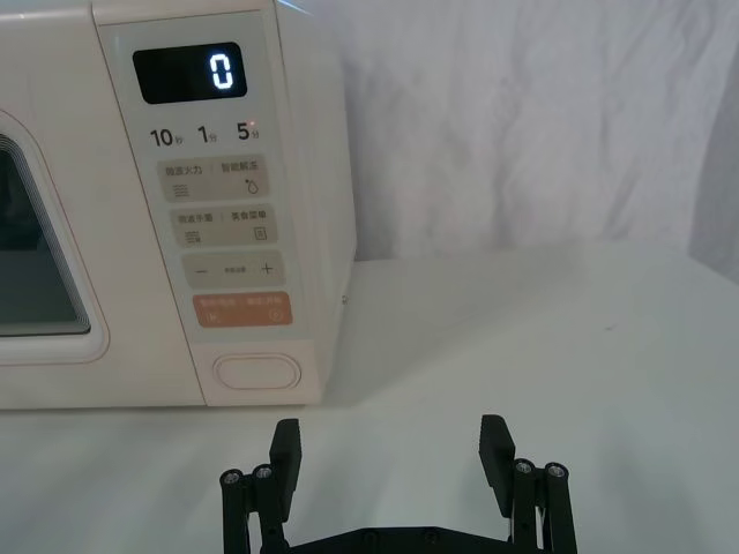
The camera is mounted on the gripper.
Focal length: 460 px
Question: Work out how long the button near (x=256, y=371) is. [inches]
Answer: Roughly 2.2 inches.

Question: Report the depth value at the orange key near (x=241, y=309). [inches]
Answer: Roughly 10.6 inches.

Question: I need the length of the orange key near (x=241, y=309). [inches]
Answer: Roughly 2.3 inches.

